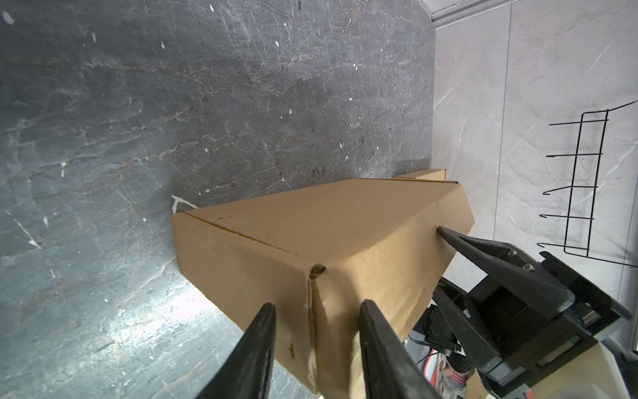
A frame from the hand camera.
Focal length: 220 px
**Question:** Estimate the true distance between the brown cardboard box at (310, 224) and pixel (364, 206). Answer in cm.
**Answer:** about 6 cm

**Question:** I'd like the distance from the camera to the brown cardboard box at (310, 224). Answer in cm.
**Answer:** about 14 cm

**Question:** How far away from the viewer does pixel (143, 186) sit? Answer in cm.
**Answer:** about 17 cm

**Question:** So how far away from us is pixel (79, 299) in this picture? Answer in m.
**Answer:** about 0.15 m

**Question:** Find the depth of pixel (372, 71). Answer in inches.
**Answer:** about 16 in

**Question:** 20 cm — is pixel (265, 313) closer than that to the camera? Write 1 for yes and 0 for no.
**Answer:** 1

